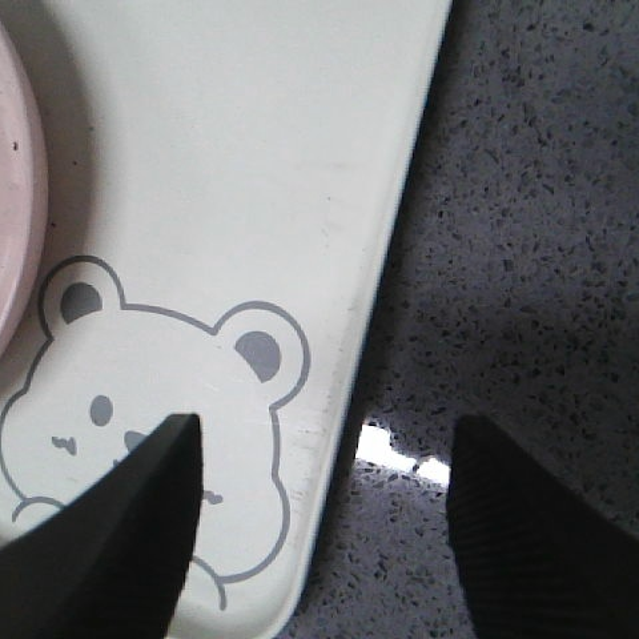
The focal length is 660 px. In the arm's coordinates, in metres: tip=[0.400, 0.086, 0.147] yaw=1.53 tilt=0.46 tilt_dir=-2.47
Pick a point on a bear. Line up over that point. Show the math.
Bear: at (157, 385)
Spot straight below the gripper: (404, 391)
Offset right in the picture ≈ -0.083 m
Offset up in the picture ≈ -0.003 m
Picture right, in the arm's axes = (cos(yaw), sin(yaw)) = (cos(1.53), sin(1.53)) = (0.041, 0.999)
Picture up, in the arm's axes = (-sin(yaw), cos(yaw)) = (-0.999, 0.041)
Move = offset right × picture right + offset up × picture up = -0.083 × (0.041, 0.999) + (-0.003) × (-0.999, 0.041) = (0.000, -0.083) m
New position = tip + move = (0.400, 0.086) + (0.000, -0.083) = (0.400, 0.003) m
Distance to move = √(0.000² + (-0.083)²) = 0.083 m
Lined up to begin with (within 0.02 m)? 0.083 ≥ 0.02, so no
